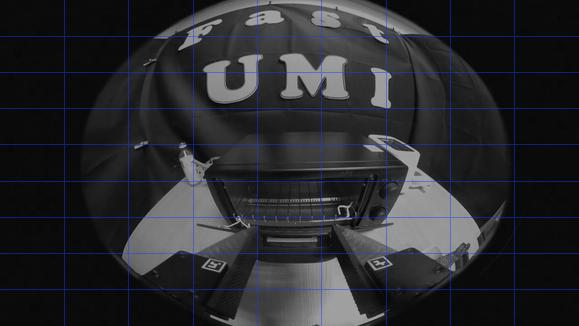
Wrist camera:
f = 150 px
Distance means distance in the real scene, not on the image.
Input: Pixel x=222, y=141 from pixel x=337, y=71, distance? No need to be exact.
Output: My estimate is 744 millimeters.
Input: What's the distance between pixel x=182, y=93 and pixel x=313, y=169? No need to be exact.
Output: Around 840 millimeters, point to point.
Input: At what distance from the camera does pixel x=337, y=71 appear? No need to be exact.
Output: 584 millimeters, roughly.
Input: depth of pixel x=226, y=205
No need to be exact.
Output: 237 millimeters from the camera.
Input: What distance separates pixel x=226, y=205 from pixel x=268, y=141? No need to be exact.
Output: Around 175 millimeters, point to point.
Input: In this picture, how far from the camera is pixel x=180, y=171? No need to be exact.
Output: It's 676 millimeters away.
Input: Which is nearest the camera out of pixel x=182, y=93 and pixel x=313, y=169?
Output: I'd say pixel x=313, y=169.
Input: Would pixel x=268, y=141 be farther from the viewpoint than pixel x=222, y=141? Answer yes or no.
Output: No
